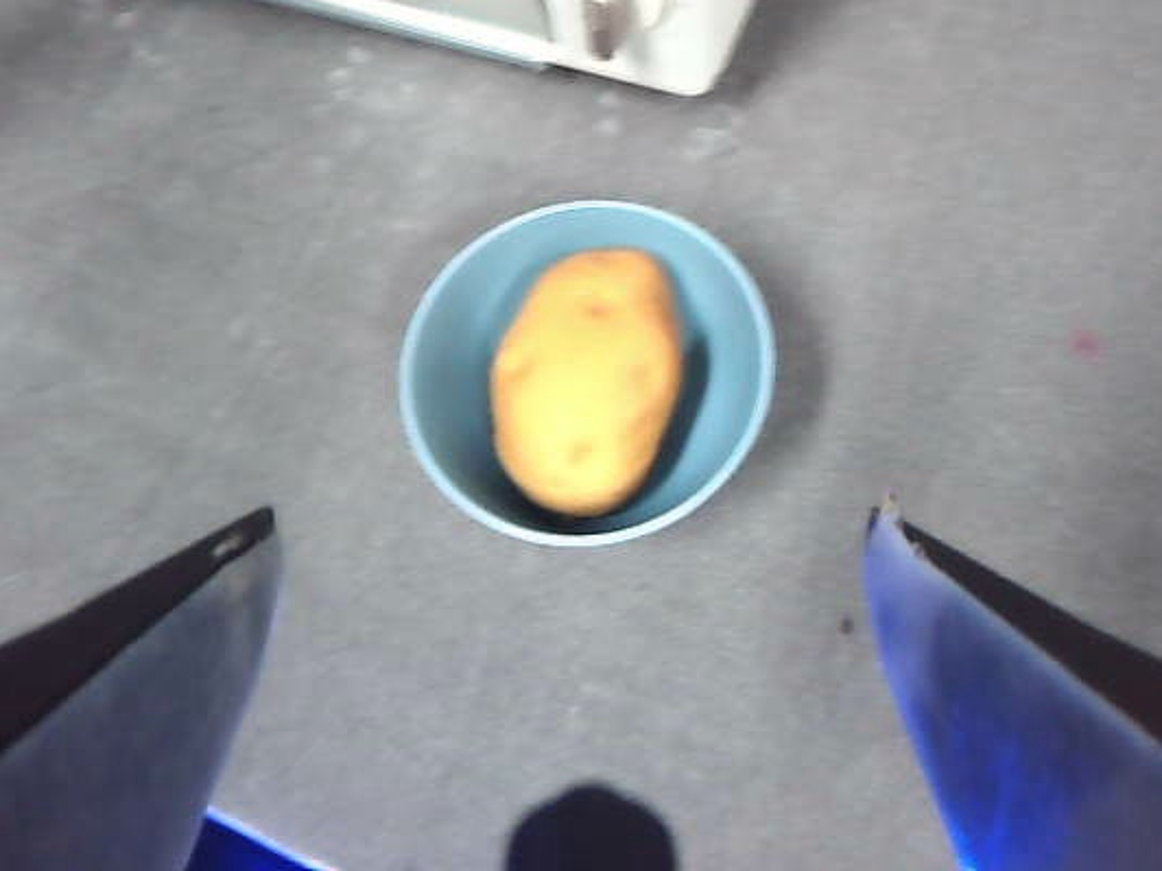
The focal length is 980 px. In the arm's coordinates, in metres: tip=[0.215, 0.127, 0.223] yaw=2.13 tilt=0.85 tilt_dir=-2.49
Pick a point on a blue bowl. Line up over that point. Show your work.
Blue bowl: pixel (444, 396)
Spot straight below the gripper: (634, 723)
Error right in the image: about -0.061 m
Error up in the image: about 0.101 m
Image right, in the arm's axes = (cos(yaw), sin(yaw)) = (cos(2.13), sin(2.13)) = (-0.531, 0.848)
Image up, in the arm's axes = (-sin(yaw), cos(yaw)) = (-0.848, -0.531)
Move = error right * image right + error up * image up = -0.061 * (-0.531, 0.848) + 0.101 * (-0.848, -0.531) = (-0.053, -0.105) m
Target = tip + move = (0.215, 0.127) + (-0.053, -0.105) = (0.162, 0.022) m
Distance to move = sqrt((-0.053)^2 + (-0.105)^2) = 0.118 m
Already lined up (within 0.02 m)? 0.118 >= 0.02, so no
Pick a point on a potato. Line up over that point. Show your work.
Potato: pixel (586, 376)
Spot straight below the gripper: (634, 723)
Error right in the image: about -0.011 m
Error up in the image: about 0.098 m
Image right, in the arm's axes = (cos(yaw), sin(yaw)) = (cos(2.13), sin(2.13)) = (-0.531, 0.848)
Image up, in the arm's axes = (-sin(yaw), cos(yaw)) = (-0.848, -0.531)
Move = error right * image right + error up * image up = -0.011 * (-0.531, 0.848) + 0.098 * (-0.848, -0.531) = (-0.077, -0.061) m
Target = tip + move = (0.215, 0.127) + (-0.077, -0.061) = (0.138, 0.066) m
Distance to move = sqrt((-0.077)^2 + (-0.061)^2) = 0.098 m
Already lined up (within 0.02 m)? 0.098 >= 0.02, so no
